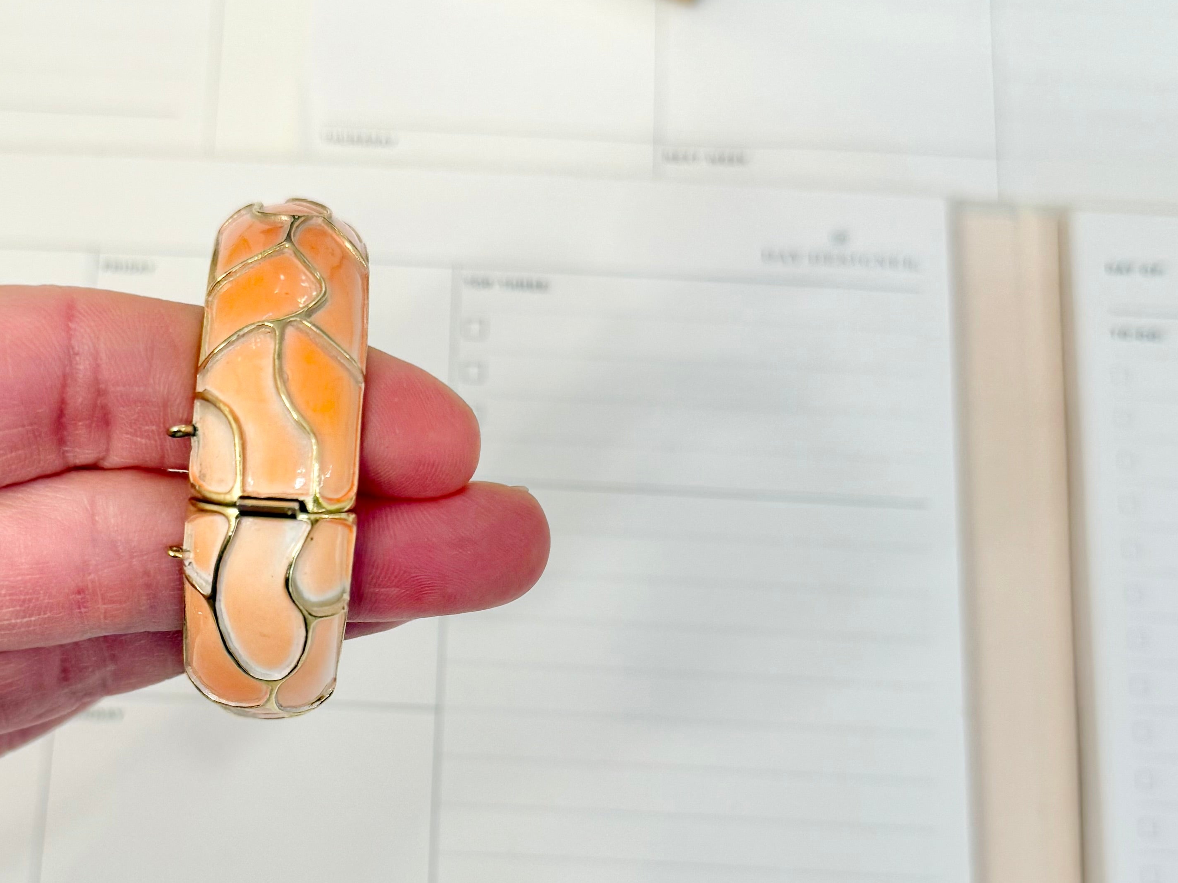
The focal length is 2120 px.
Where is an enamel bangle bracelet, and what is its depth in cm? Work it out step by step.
Pixel: (276, 458)
Opposite edges: (257, 719), (295, 197)
Size in pixels = sqrt((295 - 257)**2 + (719 - 197)**2) = 523 px
Real size ~ 6.0 cm
Distance from the camera = focal length * real size / size in pixels = 2120 * 6.0 / 523 = 24.3 cm
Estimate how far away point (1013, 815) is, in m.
0.33
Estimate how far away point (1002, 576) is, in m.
0.34
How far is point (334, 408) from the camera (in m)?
0.24
